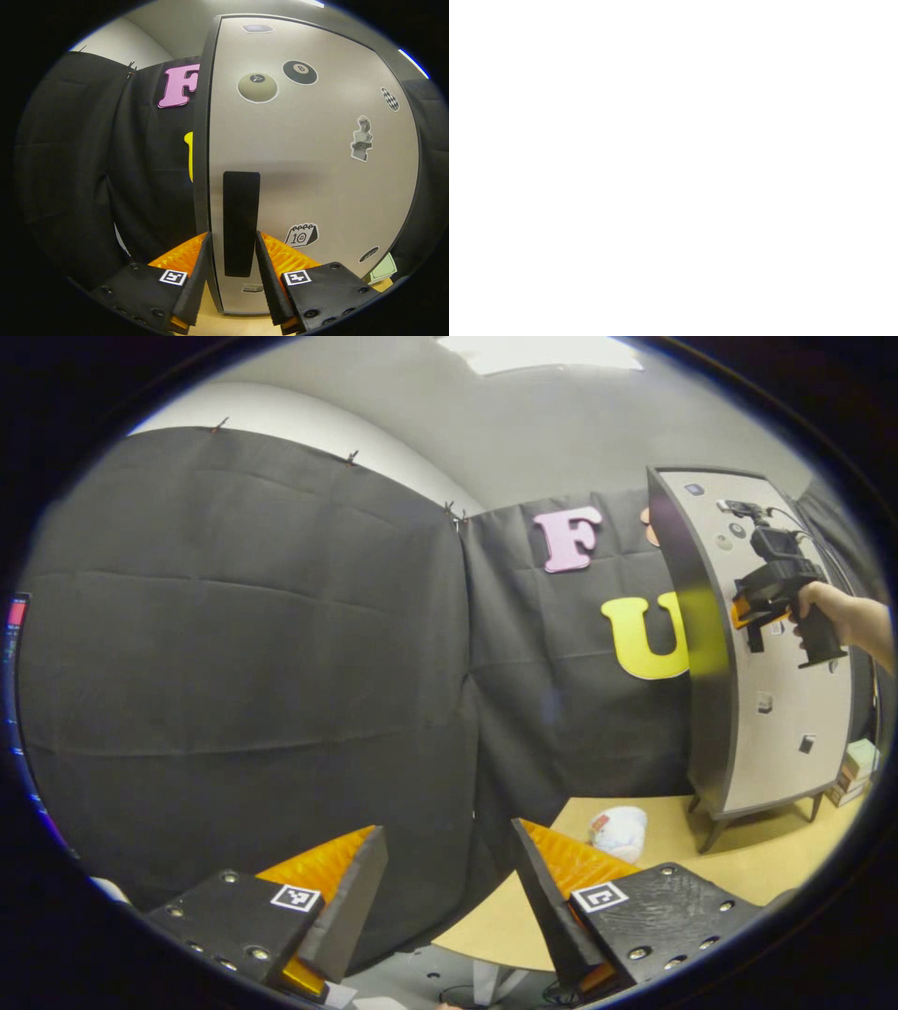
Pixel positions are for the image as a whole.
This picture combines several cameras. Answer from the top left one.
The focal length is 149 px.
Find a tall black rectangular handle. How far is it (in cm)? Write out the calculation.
Location: (241, 223)
Edges: (223, 223), (257, 223)
Apparent size = 257 - 223 = 34 px
Real size ≈ 3.4 cm
Depth = focal length · real size / apparent size = 149 · 3.4 / 34 = 14.9 cm
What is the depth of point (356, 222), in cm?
14.4
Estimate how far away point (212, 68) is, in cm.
13.7
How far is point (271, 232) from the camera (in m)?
0.153
